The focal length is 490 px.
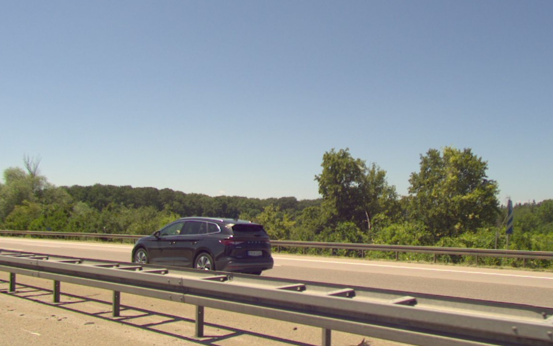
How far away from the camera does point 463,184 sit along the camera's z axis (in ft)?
91.8

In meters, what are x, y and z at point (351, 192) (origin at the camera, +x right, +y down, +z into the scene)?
(4.93, 1.25, 31.83)

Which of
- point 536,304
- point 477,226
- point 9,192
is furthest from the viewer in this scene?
point 9,192

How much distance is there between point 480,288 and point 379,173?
2255 centimetres

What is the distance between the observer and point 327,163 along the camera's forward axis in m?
33.4

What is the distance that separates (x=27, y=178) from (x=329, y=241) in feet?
250

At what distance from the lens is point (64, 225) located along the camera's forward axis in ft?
179

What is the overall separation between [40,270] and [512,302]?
8.84 metres

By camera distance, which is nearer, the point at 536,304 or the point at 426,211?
the point at 536,304

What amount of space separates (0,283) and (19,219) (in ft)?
185

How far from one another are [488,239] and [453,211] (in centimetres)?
422

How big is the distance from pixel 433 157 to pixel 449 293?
19.7 metres

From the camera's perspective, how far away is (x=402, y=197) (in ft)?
100

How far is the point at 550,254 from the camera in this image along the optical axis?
19.3 meters

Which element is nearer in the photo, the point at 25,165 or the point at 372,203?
the point at 372,203

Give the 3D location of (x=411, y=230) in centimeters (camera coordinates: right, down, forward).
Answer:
(789, 321, 2829)

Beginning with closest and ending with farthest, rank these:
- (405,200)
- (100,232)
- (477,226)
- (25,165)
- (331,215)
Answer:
(477,226), (405,200), (331,215), (100,232), (25,165)

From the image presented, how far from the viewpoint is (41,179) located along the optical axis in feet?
251

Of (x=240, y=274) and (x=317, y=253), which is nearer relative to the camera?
(x=317, y=253)

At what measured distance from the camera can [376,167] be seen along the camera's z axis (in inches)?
1357

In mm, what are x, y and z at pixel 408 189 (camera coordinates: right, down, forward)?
(8124, 954, 30026)

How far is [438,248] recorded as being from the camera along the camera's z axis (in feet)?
73.5

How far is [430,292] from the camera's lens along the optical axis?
435 inches
